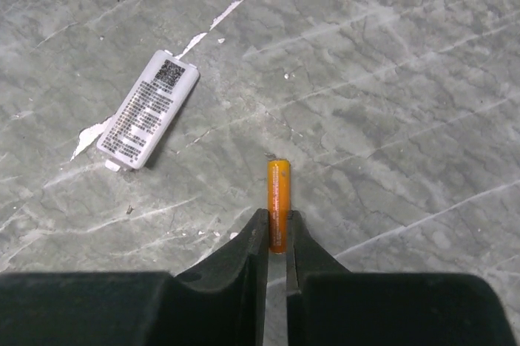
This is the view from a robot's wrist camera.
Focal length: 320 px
> Estimate how much forward motion is left before the fingertips come level with the orange battery at column 279, row 180.
1.2cm.
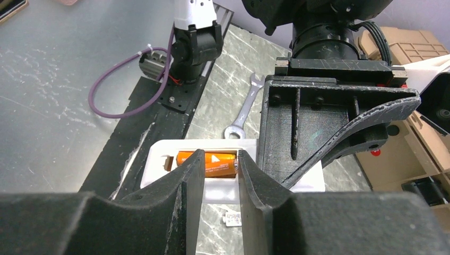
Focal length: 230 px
> Estimate how much forward motion is left before the fingertips come level with the orange battery at column 213, row 158.
0.7cm.
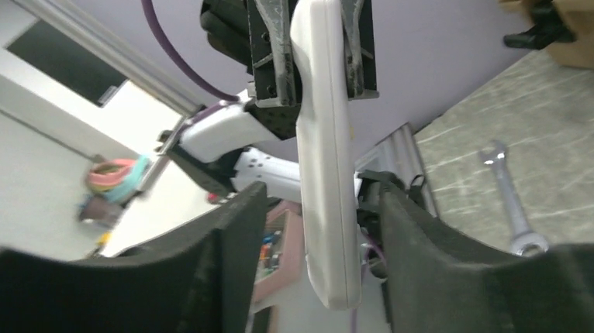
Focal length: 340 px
> Estimate how much forward motion is left before the fingertips come level with the silver wrench at column 526, row 239.
[A] 1.6cm [B] 3.0cm [C] 10.2cm [D] 5.5cm
[C] 10.2cm
